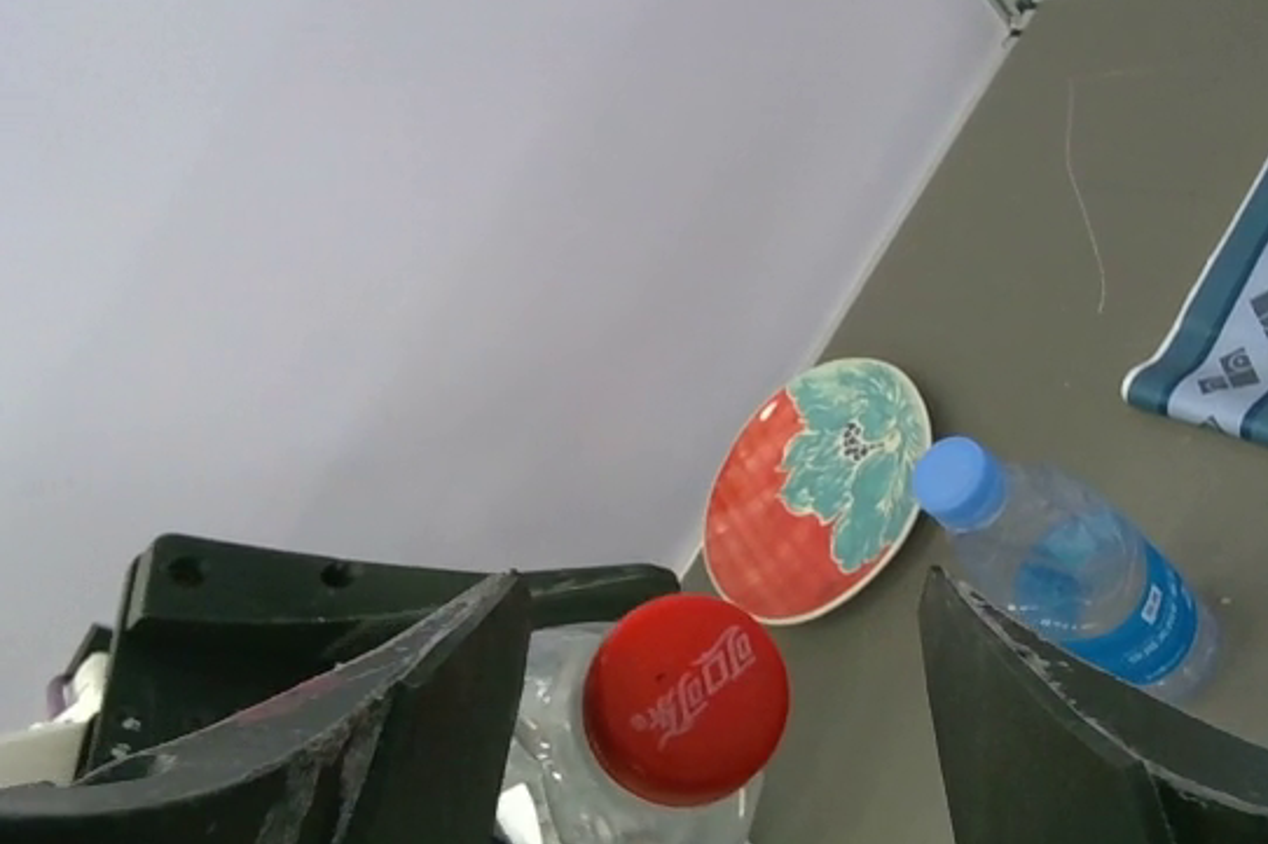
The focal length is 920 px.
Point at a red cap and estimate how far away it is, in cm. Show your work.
Location: (688, 683)
Edge pixels: (615, 629), (757, 772)
Apparent size = √((757 - 615)² + (772 - 629)²) = 202 px
Actual size ≈ 2.8 cm
Distance from the camera = focal length · actual size / apparent size = 920 · 2.8 / 202 = 12.8 cm
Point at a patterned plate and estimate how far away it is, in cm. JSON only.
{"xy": [812, 508], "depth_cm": 70.5}
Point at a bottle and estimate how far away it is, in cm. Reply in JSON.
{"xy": [1046, 552], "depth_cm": 36.8}
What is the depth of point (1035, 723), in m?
0.094
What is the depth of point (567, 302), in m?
0.738
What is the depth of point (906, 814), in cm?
54.8
